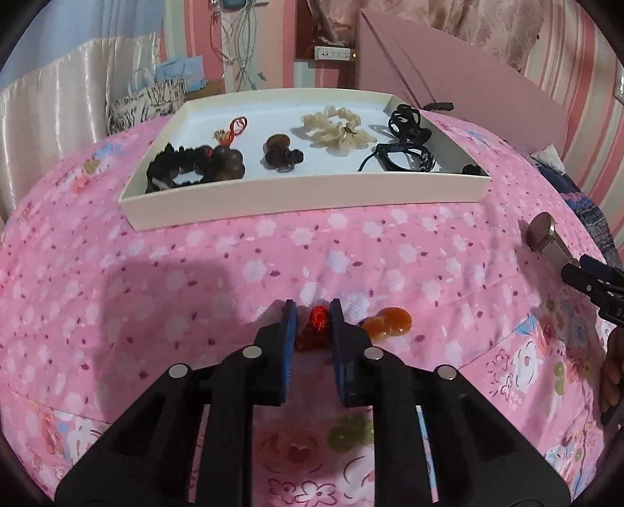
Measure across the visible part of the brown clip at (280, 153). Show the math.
Real span: about 2.8 cm
Edges: (267, 166), (290, 145)
Span in the image = sqrt((290 - 267)^2 + (166 - 145)^2) = 31 px
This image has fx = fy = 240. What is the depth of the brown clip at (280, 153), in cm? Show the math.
Depth = focal length * real span / span in the image = 240 * 2.8 / 31 = 21.7 cm
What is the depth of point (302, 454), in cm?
7.8
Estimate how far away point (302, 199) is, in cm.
16.7
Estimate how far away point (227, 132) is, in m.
0.25
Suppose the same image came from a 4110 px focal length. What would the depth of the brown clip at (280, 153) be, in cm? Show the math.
Depth = focal length * real span / span in the image = 4110 * 2.8 / 31 = 371.2 cm
